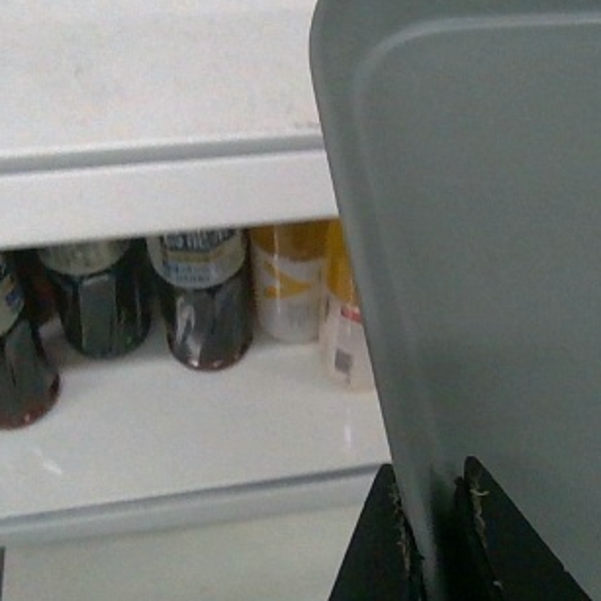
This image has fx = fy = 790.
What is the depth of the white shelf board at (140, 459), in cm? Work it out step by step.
True span ≈ 12.6 cm
Edge pixels: (128, 356), (148, 527)
Apparent span = √((148 − 128)² + (527 − 356)²) = 172 px
Depth = focal length × true span ÷ apparent span = 790 × 12.6 ÷ 172 = 57.9 cm
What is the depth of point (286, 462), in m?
0.576
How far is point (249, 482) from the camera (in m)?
0.574
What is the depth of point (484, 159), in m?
0.137
